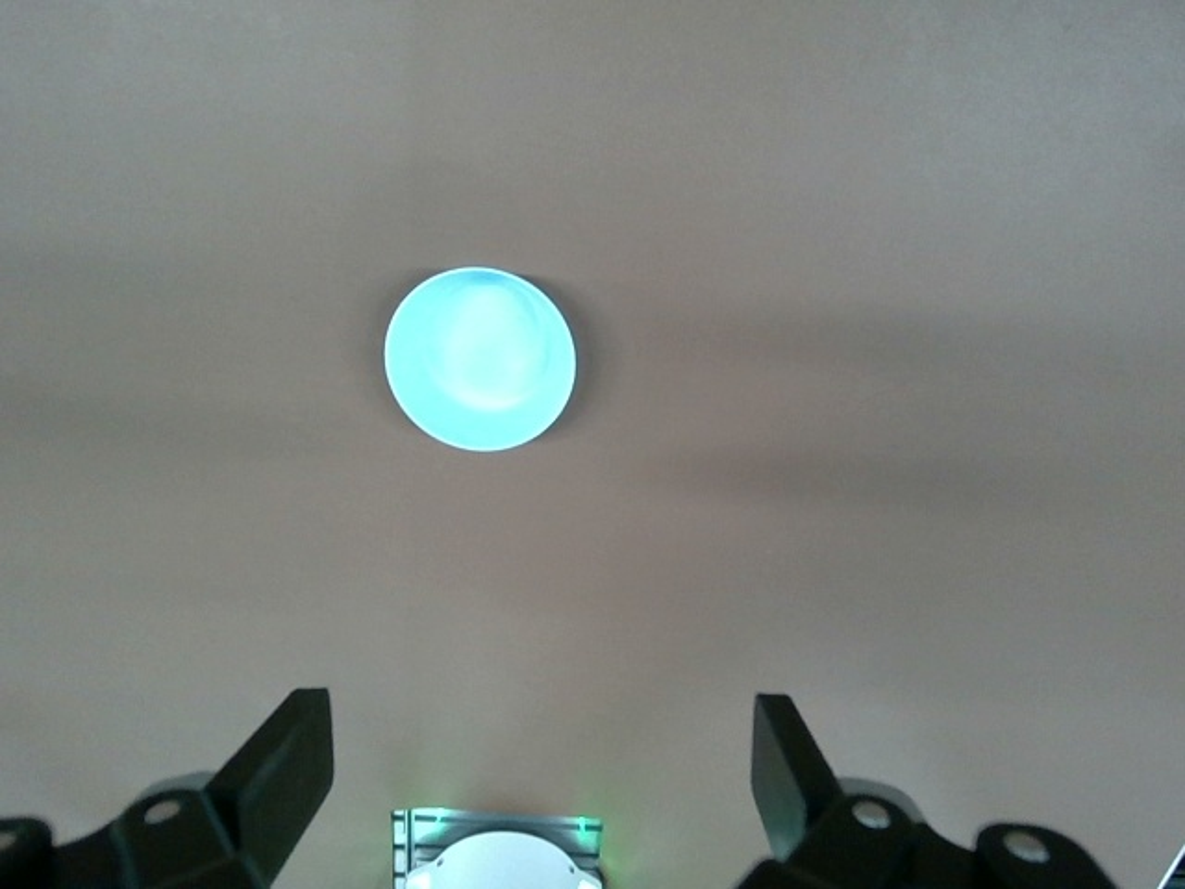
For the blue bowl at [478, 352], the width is 4.8 in.
